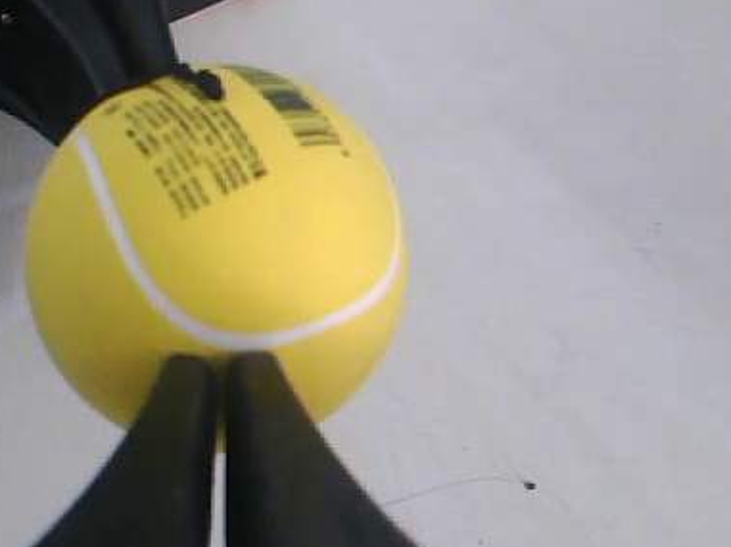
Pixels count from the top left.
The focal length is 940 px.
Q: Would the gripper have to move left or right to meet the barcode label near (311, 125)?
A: For the barcode label near (311, 125), it's right.
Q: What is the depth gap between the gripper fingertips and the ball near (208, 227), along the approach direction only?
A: I'd say 5 millimeters.
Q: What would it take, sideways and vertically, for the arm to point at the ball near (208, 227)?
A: 2 millimeters to the left and 24 millimeters up.
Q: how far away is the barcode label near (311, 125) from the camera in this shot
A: I'd say 132 millimeters.
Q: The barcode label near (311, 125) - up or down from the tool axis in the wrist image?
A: Up from the camera's view.
